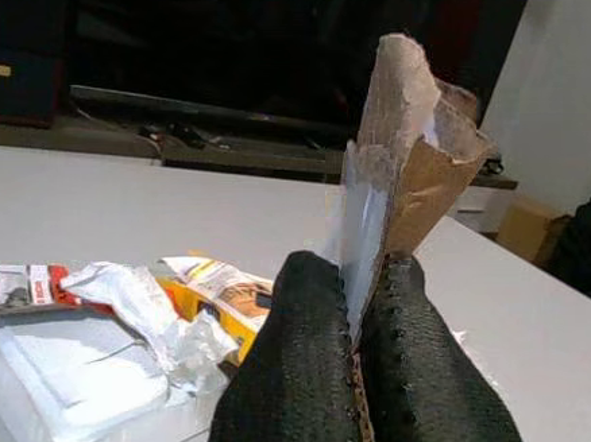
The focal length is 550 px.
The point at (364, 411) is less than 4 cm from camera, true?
No.

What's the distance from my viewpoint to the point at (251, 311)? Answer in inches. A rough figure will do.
13 in.

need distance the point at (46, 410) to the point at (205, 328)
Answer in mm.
87 mm.

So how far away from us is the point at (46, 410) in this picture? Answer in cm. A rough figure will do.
27 cm.

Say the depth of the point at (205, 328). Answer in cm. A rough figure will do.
29 cm.

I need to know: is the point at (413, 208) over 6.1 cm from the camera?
Yes.

